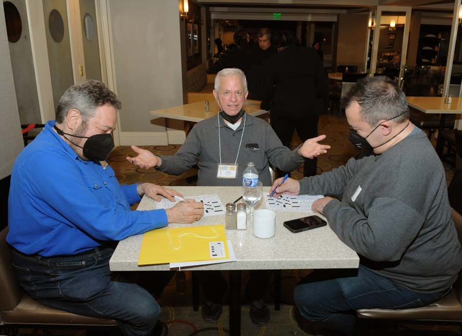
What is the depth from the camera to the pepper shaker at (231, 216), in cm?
168.7
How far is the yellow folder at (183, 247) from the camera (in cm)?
154.1
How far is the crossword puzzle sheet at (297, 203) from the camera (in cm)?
198.6
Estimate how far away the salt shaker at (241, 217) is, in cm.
167.6
